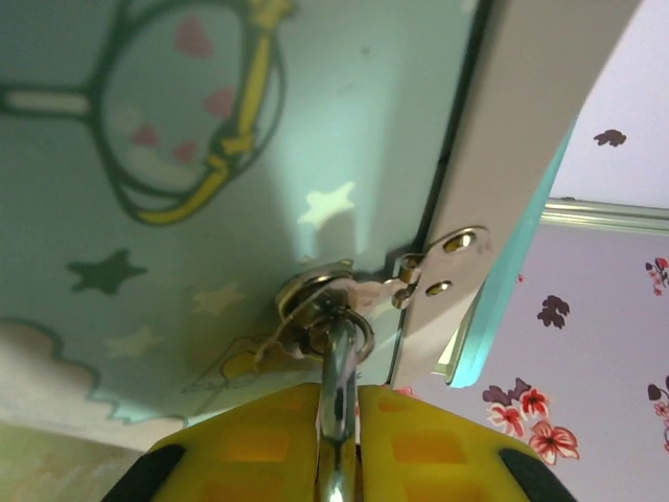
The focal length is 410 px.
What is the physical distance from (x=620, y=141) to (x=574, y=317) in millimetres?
277

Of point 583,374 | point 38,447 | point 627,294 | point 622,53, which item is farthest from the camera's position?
point 627,294

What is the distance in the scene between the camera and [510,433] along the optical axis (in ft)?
1.948

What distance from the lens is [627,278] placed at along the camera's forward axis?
0.683 meters

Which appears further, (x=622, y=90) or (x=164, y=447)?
(x=622, y=90)

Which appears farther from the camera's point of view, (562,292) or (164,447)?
(562,292)

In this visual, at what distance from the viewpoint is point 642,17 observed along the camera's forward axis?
0.435 m

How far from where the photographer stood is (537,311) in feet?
2.199

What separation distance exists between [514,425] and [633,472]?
0.532 ft

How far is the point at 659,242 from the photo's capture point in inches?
27.79

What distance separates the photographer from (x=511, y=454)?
6.0 centimetres

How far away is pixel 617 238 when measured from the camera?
28.09 inches

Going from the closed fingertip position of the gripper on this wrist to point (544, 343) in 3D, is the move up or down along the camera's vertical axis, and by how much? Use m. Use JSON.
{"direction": "down", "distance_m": 0.117}

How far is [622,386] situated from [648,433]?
6.7 cm

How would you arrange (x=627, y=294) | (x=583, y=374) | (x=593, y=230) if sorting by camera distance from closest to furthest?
1. (x=583, y=374)
2. (x=627, y=294)
3. (x=593, y=230)

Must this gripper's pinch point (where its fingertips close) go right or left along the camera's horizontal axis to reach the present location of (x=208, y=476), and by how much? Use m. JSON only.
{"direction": "left", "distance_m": 0.019}

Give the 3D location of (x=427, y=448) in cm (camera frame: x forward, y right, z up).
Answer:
(6.9, 1.6, -3.3)

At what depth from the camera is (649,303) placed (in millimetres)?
663

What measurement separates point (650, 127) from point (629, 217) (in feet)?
0.664

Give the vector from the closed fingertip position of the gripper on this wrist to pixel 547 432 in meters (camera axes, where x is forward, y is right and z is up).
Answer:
(0.496, 0.308, -0.234)

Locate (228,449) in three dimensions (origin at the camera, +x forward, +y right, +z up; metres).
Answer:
(0.064, -0.017, -0.031)

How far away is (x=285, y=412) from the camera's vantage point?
0.075m

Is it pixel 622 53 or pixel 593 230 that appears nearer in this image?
pixel 622 53

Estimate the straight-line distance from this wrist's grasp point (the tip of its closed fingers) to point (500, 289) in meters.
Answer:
0.156

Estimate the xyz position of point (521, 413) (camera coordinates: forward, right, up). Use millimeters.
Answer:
(604, 277, -241)

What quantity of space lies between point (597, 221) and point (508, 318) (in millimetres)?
246

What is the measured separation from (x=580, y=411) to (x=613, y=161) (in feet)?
1.249
